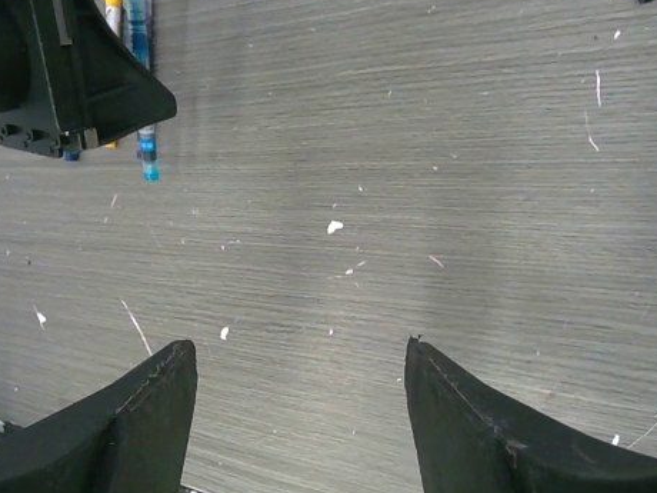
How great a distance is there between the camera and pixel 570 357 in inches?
11.00

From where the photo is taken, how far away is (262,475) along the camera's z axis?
0.357m

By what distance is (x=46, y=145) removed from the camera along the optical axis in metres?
0.263

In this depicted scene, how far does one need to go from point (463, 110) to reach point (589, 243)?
9.4 centimetres

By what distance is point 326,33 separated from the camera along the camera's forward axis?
1.120 feet

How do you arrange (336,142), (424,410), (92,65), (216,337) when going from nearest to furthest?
(424,410), (92,65), (336,142), (216,337)

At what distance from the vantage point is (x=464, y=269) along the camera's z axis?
0.303 metres

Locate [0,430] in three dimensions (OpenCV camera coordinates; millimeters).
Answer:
(-294, 165, 477)

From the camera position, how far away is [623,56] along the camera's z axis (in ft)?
0.896

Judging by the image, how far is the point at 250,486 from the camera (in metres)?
0.361

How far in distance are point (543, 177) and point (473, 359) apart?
10.0cm

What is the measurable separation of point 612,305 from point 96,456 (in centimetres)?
25.8

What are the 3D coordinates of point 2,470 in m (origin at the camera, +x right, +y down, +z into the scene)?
(-0.038, 0.026, 0.062)

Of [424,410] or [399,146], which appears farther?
[399,146]

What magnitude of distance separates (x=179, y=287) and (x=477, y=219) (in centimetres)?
20.8

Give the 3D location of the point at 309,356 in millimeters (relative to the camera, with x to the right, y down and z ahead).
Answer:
(-12, 68, 343)

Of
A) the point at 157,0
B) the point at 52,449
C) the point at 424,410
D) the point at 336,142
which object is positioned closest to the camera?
the point at 52,449

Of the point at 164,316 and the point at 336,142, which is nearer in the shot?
the point at 336,142

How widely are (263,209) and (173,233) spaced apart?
0.076m

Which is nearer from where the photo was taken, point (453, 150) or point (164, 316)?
point (453, 150)

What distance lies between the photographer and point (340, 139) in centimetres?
33.7

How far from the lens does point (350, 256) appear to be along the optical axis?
1.091 feet

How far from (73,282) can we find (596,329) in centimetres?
37.0
